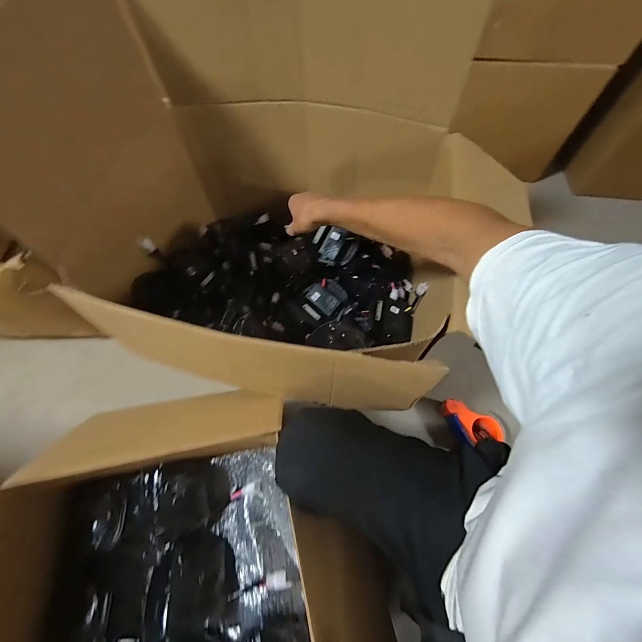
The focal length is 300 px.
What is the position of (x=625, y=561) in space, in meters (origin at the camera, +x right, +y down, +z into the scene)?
(0.143, 0.113, 0.142)

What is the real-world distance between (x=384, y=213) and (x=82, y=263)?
20.58 inches

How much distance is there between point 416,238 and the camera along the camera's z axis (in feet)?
1.282

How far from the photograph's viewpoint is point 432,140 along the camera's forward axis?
2.052 ft

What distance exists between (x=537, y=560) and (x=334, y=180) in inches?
31.16

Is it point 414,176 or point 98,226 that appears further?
point 414,176

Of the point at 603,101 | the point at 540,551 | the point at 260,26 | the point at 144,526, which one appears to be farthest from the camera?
the point at 603,101

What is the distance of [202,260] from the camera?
81.7 cm

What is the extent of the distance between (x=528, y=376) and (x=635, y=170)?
1.588 metres

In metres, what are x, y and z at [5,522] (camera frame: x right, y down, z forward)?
(-0.471, 0.301, 0.451)

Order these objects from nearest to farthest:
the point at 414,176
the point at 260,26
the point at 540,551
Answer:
1. the point at 540,551
2. the point at 260,26
3. the point at 414,176

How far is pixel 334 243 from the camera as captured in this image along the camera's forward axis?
0.793m

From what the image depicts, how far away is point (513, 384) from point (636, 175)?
1586 mm

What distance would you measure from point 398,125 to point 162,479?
0.822 metres

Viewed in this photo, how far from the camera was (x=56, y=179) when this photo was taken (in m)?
0.475

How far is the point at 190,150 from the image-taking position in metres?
0.723

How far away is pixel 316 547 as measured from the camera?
0.411 meters

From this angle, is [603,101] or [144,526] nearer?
[144,526]

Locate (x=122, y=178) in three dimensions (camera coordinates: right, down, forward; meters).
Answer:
(-0.390, -0.280, 0.594)

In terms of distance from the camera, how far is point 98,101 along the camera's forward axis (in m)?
0.534

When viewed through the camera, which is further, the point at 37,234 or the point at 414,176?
the point at 414,176

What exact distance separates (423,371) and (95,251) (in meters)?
0.607

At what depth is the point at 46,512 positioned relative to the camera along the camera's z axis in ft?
1.649
